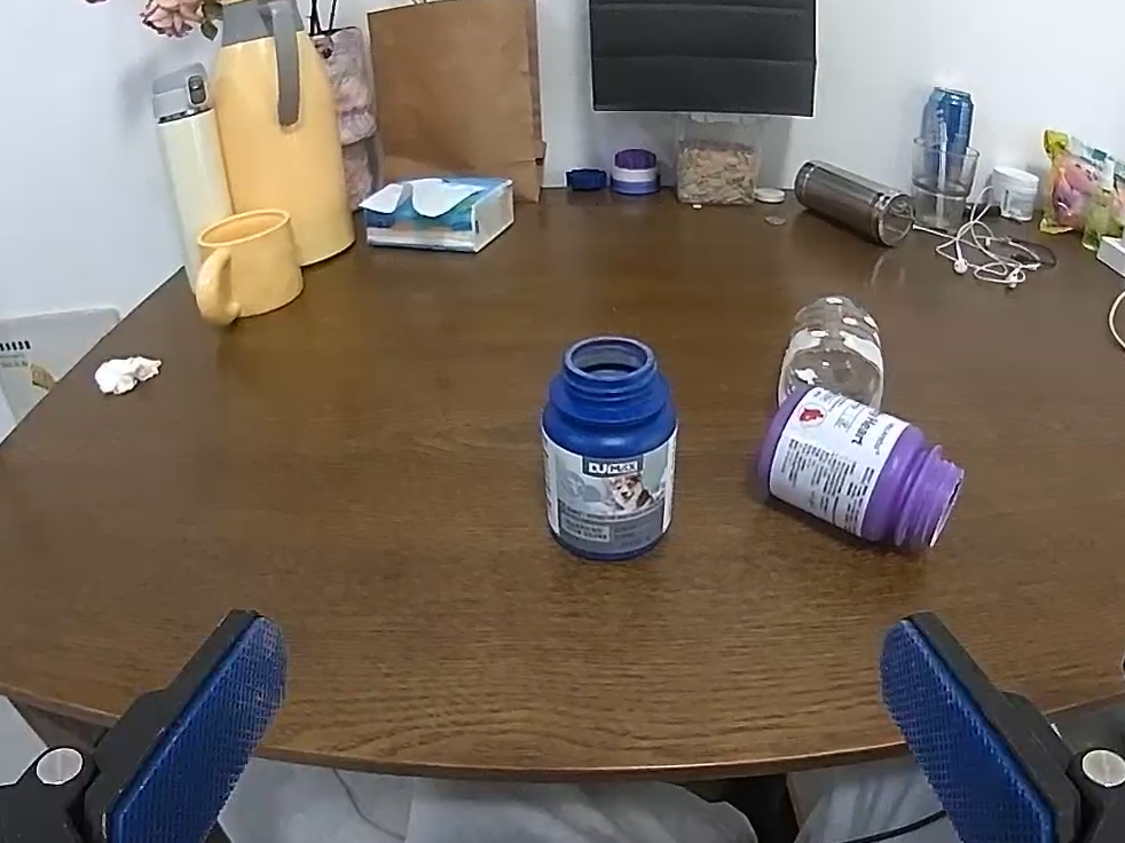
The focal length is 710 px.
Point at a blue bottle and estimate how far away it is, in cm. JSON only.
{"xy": [610, 450], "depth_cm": 30.7}
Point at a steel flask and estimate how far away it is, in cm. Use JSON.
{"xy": [851, 202], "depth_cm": 72.2}
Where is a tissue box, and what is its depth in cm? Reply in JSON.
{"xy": [439, 211], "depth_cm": 66.0}
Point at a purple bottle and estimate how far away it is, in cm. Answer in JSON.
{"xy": [849, 463], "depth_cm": 32.0}
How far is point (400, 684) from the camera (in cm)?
28.3
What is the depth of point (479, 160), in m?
0.83
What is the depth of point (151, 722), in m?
0.07
